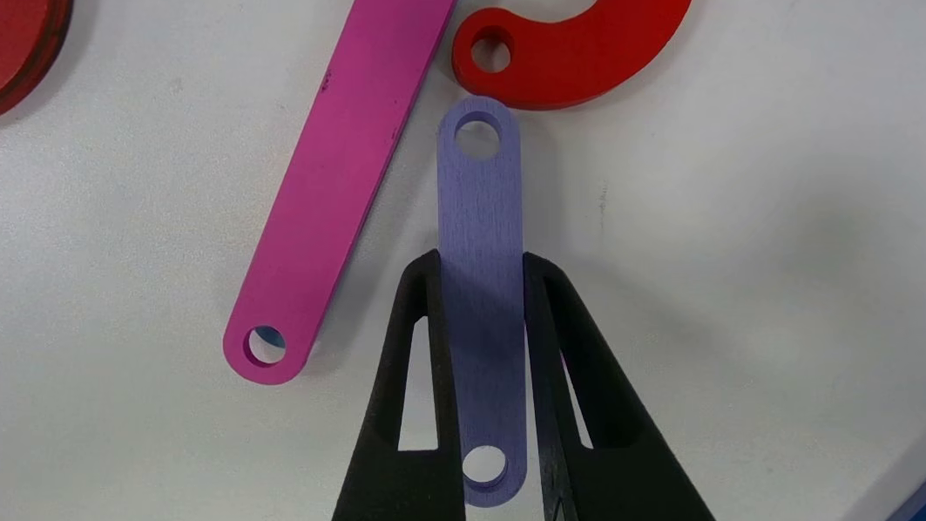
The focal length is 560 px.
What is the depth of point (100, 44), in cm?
13.0
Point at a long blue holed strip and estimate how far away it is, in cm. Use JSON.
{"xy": [477, 182], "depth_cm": 11.6}
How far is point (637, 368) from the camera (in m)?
0.14
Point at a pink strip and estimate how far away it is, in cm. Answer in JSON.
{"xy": [392, 31], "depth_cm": 12.3}
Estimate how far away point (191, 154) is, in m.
0.13
